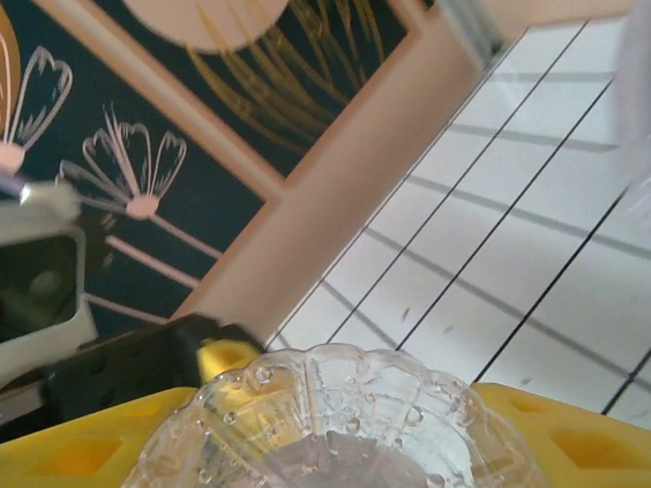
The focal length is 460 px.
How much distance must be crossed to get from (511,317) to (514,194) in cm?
15.9

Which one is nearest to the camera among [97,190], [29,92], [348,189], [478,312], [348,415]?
[348,415]

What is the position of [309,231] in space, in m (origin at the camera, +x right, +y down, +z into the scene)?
(-0.025, -0.020, 0.734)

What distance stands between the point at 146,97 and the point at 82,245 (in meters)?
0.481

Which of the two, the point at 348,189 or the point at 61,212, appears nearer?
the point at 61,212

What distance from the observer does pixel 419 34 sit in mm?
721

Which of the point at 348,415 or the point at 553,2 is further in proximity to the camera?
the point at 553,2

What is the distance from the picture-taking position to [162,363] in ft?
0.653

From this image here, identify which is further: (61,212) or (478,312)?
(478,312)

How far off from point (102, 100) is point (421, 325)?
46.8cm

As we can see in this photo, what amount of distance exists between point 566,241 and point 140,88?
0.524 m

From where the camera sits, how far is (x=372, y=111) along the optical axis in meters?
0.723

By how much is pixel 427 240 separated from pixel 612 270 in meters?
0.218

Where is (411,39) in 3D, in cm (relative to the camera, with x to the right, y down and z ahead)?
(13.6, -32.3, 71.7)

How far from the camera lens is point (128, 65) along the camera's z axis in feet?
1.832

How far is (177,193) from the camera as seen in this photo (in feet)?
2.064

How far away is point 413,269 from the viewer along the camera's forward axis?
559mm

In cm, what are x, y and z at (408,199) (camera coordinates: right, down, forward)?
(11.7, -6.4, 65.0)

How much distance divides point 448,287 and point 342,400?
0.462 m

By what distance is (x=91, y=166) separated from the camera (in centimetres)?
57.1

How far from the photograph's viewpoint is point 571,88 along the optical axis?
0.558m

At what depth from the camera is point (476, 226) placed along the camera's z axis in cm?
53.1

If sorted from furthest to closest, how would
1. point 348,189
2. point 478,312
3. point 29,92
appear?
point 348,189
point 29,92
point 478,312
